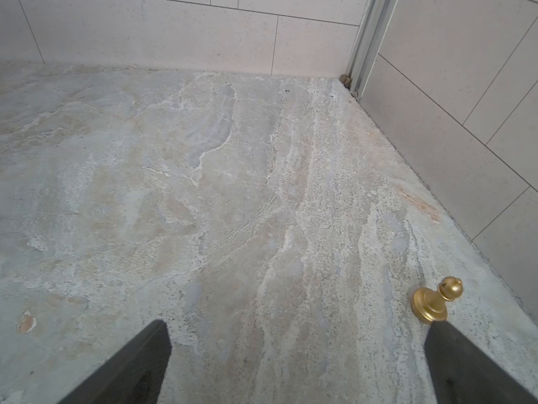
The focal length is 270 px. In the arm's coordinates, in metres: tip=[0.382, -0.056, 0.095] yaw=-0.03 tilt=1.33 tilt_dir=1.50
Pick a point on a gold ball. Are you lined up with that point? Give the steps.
Gold ball: pixel (449, 287)
Where the gripper would land if lowered straight down: (271, 397)
Gap right in the picture ≈ 0.111 m
Gap up in the picture ≈ 0.053 m
Picture right, in the arm's axes = (cos(yaw), sin(yaw)) = (cos(-0.03), sin(-0.03)) = (1.000, -0.030)
Picture up, in the arm's axes = (-sin(yaw), cos(yaw)) = (0.030, 1.000)
Move = gap right * picture right + gap up * picture up = 0.111 * (1.000, -0.030) + 0.053 * (0.030, 1.000) = (0.113, 0.050) m
Goal = tip + move = (0.382, -0.056) + (0.113, 0.050) = (0.495, -0.006) m
Distance to move = sqrt(0.113^2 + 0.050^2) = 0.124 m
Lined up (within 0.02 m)? 0.124 >= 0.02, so no
